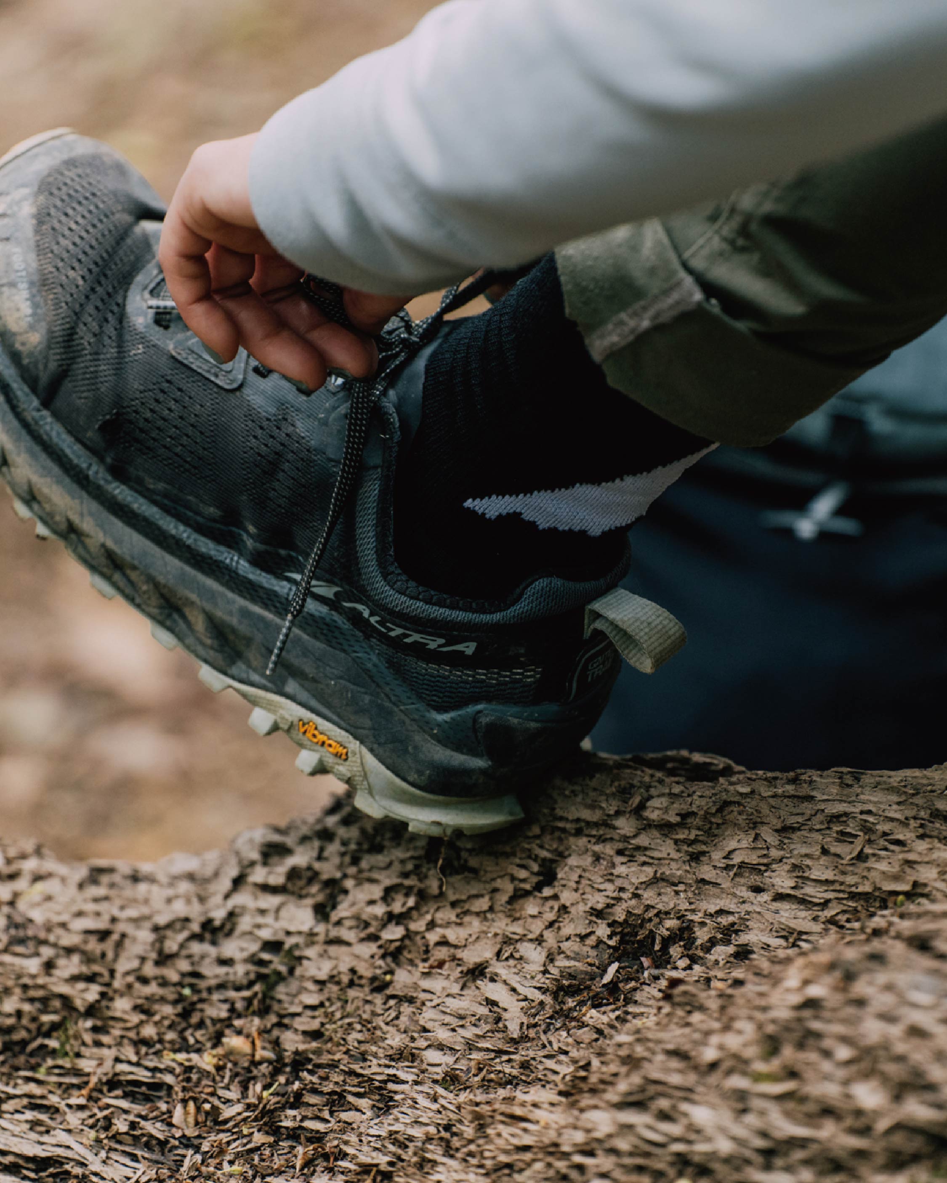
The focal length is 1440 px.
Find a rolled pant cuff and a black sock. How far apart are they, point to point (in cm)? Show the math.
Rolled pant cuff: pixel (684, 342), depth ≈ 45.0 cm
Black sock: pixel (525, 453), depth ≈ 55.1 cm
Offset in the image plane ≈ 5.3 cm
Depth offset = 55.1 - 45.0 = 10.1 cm
Total distance = sqrt(offset in the image plane^2 + depth offset^2) = sqrt(5.3^2 + 10.1^2) = 11.4 cm
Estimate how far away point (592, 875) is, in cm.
57.9
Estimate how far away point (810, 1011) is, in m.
0.42
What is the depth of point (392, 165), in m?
0.39
